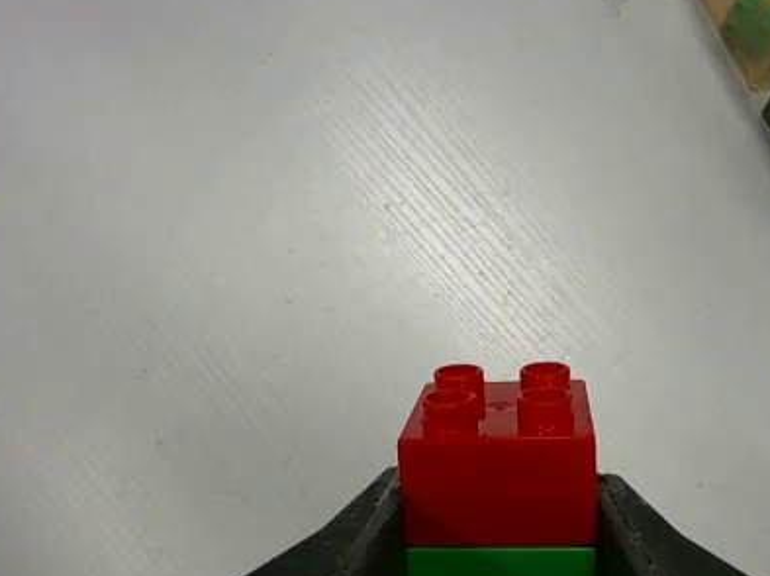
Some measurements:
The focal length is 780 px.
### If this photo were rotated 180 degrees, which side of the green lego near column 757, row 24 would the red lego near column 496, row 455 be on: right or left?
Right.

### If the gripper were directly over the green lego near column 757, row 24 but should be over the red lego near column 496, row 455, which way should it shift to correct the error, left or right?
Left.

### If a point cloud filter discards everything beyond a cutoff distance, which of the green lego near column 757, row 24 or the red lego near column 496, row 455 could survive while the other is cut?
The red lego.

### Imagine walking toward the camera from a point far beyond both objects along its line of sight. Which would you reach second, the red lego near column 496, row 455 or the green lego near column 757, row 24?
The red lego.

### If the screen darkens row by row starting at the top, which of the red lego near column 496, row 455 or the green lego near column 757, row 24 goes dark first?
The green lego.

